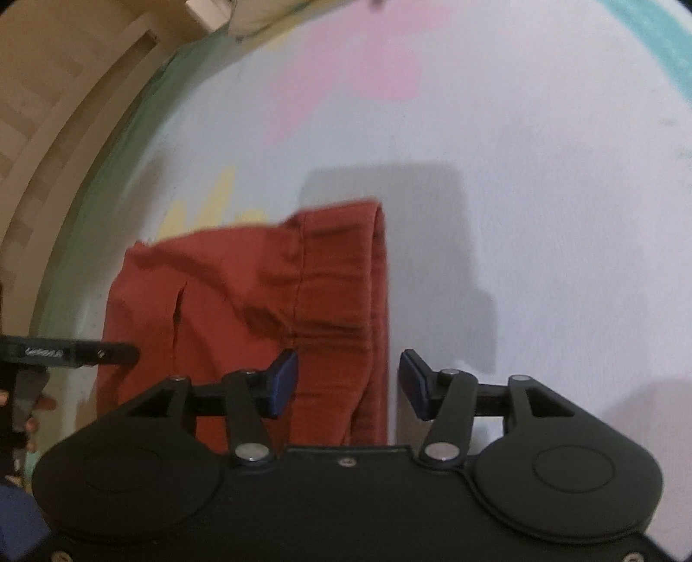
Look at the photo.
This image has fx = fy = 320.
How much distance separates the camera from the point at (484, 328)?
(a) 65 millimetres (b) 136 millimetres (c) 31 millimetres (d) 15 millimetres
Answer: b
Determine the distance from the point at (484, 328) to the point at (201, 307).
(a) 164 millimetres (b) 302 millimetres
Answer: a
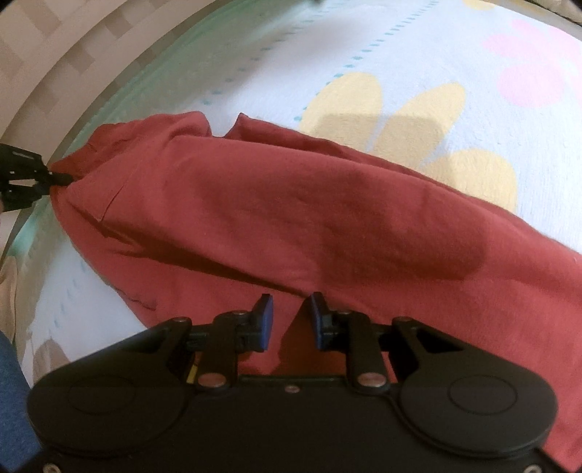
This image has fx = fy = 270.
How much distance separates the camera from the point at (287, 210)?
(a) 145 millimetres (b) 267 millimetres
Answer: a
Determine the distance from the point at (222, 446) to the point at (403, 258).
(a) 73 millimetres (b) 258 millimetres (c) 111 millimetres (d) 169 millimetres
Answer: c
